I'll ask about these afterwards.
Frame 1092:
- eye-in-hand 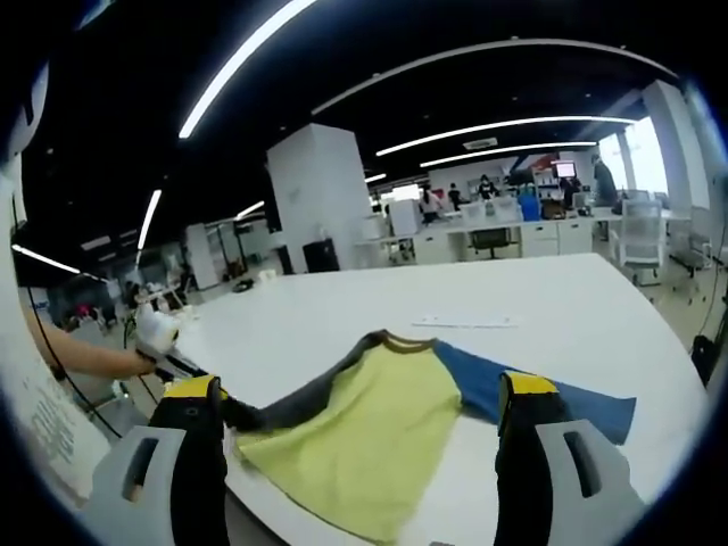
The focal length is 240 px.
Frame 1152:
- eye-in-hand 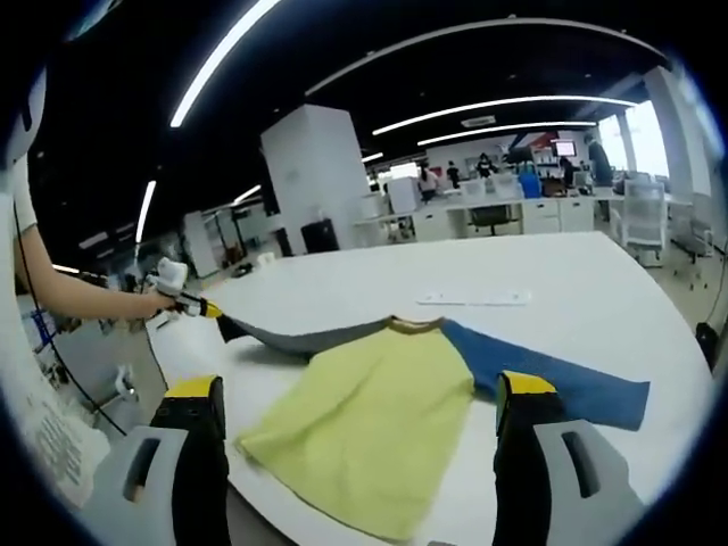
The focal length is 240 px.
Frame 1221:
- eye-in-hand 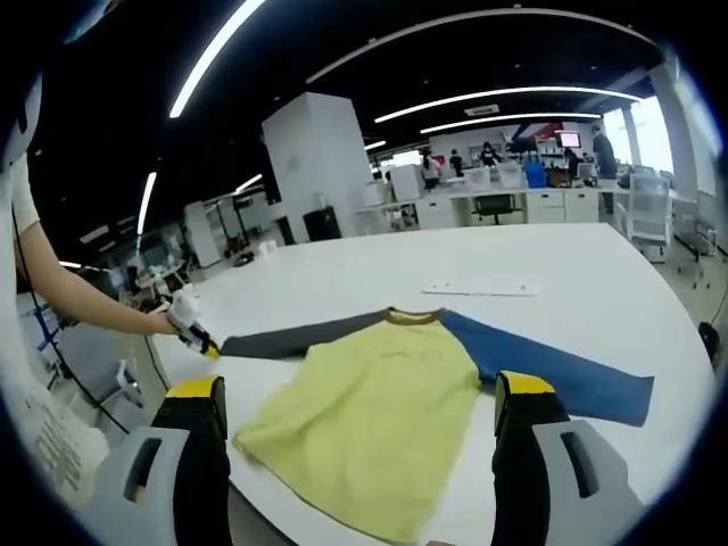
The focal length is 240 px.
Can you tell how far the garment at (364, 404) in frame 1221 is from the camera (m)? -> 0.314
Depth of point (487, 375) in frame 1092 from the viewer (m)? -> 0.357
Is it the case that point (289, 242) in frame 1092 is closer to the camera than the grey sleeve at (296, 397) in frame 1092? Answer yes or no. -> no
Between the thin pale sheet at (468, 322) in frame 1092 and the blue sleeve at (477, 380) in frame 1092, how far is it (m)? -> 0.232
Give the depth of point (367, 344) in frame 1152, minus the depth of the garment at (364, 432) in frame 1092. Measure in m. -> 0.182
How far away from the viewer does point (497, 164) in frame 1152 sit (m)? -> 6.192
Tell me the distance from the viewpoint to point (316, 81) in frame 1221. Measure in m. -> 2.419
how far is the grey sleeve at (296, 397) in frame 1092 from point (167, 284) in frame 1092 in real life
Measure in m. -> 6.065
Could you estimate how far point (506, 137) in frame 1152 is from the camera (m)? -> 5.843
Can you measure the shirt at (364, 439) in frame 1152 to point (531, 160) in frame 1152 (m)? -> 6.528
